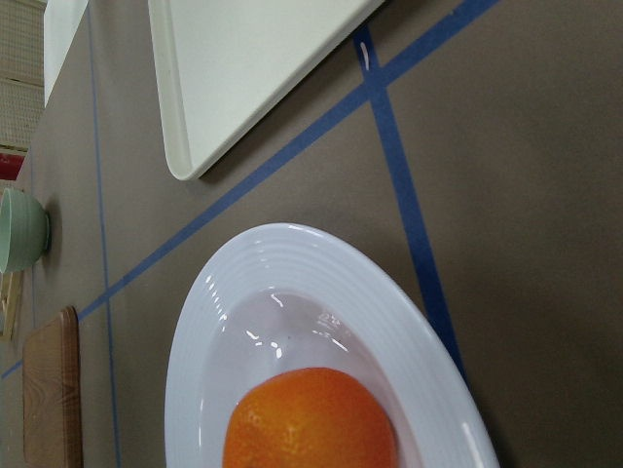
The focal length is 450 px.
**Question:** Depth of the surface at (333, 439) from the viewer?
(1) 34 cm
(2) 16 cm
**Answer:** 2

**Question:** Depth of the surface at (243, 259) from the viewer?
(1) 22 cm
(2) 47 cm
**Answer:** 1

**Question:** Depth of the surface at (61, 321) from the viewer?
(1) 121 cm
(2) 58 cm
(3) 251 cm
(4) 28 cm
**Answer:** 2

